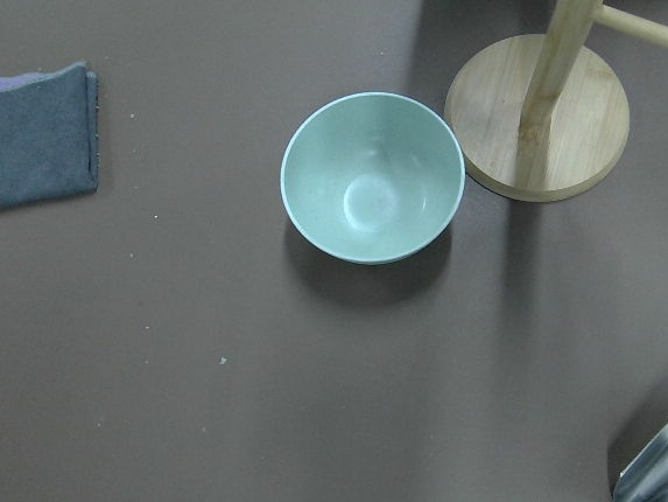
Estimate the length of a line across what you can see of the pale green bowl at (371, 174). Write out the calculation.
Actual size ≈ 13.1 cm
Edges: (309, 240), (435, 114)
Size in the image = √((435 - 309)² + (240 - 114)²) = 178 px
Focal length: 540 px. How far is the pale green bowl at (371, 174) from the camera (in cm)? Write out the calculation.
Distance from the camera = focal length · actual size / size in the image = 540 · 13.1 / 178 = 39.7 cm
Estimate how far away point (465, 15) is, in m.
0.483
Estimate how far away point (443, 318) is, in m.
0.415
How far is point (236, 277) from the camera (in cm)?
43.4
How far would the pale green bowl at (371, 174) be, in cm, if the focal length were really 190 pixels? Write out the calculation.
Distance from the camera = focal length · actual size / size in the image = 190 · 13.1 / 178 = 14.0 cm
